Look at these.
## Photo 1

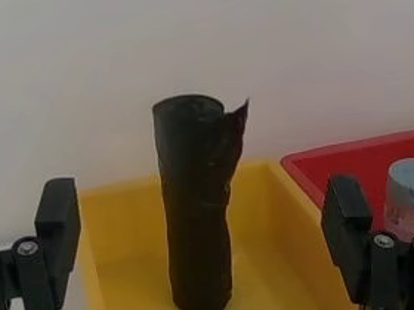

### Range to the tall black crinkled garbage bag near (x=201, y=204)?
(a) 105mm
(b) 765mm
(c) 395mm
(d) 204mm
(c)

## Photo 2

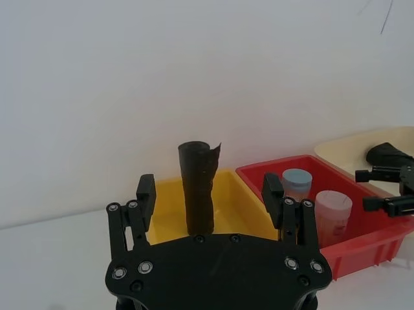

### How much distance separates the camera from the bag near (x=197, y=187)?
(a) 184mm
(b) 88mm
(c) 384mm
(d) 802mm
(c)

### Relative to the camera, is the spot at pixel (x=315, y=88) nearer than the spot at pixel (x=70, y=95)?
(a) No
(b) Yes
(a)

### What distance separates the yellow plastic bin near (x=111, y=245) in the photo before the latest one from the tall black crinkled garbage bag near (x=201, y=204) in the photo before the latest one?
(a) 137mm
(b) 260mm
(a)

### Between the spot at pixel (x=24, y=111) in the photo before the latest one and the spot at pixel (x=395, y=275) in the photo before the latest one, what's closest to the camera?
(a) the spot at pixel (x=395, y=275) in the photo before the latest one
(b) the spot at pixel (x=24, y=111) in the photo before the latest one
(a)

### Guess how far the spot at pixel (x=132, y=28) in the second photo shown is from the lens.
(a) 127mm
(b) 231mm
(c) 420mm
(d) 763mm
(c)

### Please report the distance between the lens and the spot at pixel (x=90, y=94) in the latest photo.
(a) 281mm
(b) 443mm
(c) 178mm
(b)

